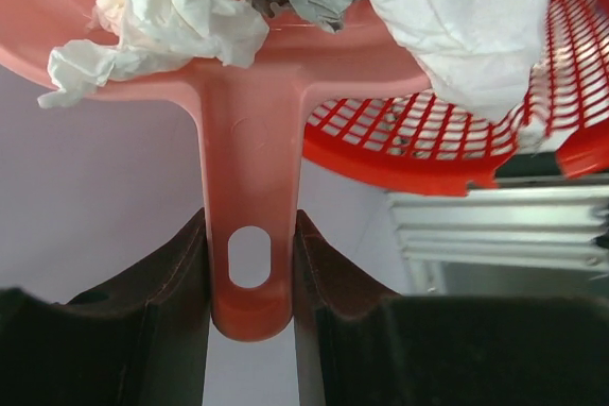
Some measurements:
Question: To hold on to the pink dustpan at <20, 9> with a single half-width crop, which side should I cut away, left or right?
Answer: right

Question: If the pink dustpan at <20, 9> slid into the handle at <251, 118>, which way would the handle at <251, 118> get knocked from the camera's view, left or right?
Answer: right

